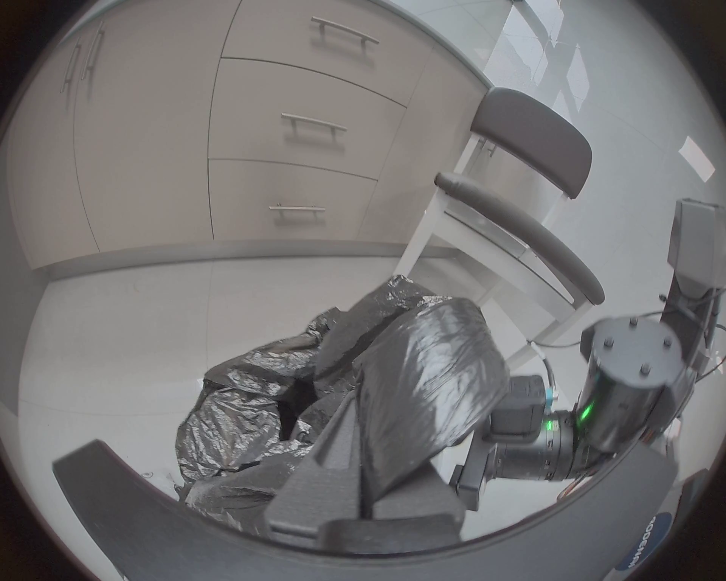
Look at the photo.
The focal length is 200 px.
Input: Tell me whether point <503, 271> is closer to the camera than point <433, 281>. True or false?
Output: True.
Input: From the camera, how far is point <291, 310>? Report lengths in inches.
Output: About 21 inches.
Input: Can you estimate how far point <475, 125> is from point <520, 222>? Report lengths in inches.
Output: About 17 inches.
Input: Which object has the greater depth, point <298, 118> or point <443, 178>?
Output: Point <298, 118>.
